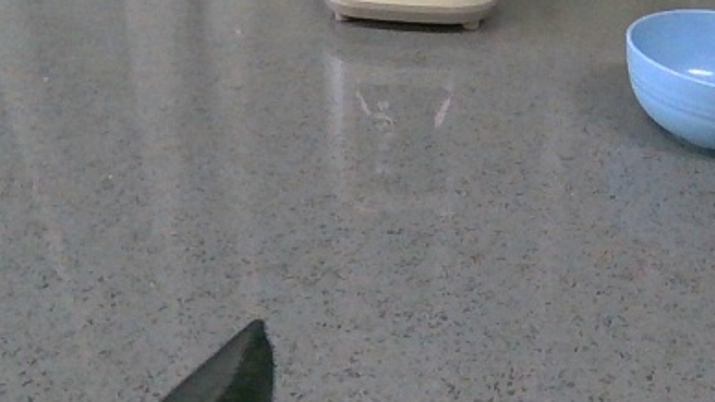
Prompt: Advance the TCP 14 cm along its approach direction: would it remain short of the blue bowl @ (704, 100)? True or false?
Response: True.

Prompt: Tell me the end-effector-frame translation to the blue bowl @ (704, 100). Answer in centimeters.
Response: right 13.8, then down 8.9, then forward 30.1

